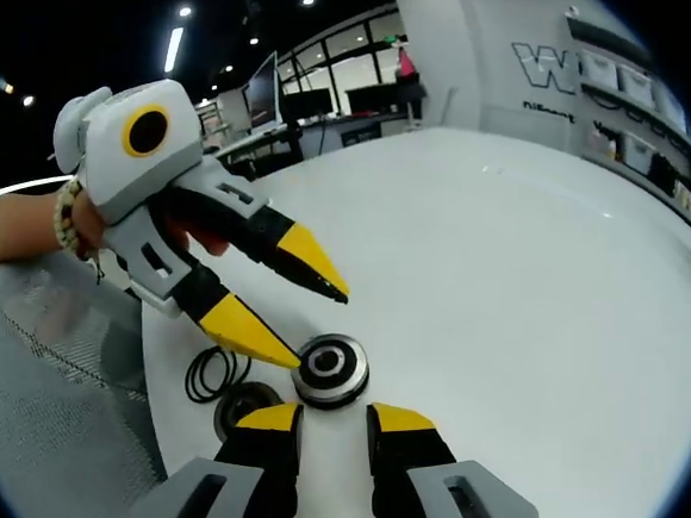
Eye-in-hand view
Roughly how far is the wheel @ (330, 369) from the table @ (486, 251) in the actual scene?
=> 17.9 centimeters
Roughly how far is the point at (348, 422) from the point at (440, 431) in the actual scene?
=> 4.9 centimeters
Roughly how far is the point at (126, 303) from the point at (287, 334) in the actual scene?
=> 25.7 centimeters
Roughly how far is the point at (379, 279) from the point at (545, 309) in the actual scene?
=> 13.9 centimeters
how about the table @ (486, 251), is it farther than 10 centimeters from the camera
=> yes
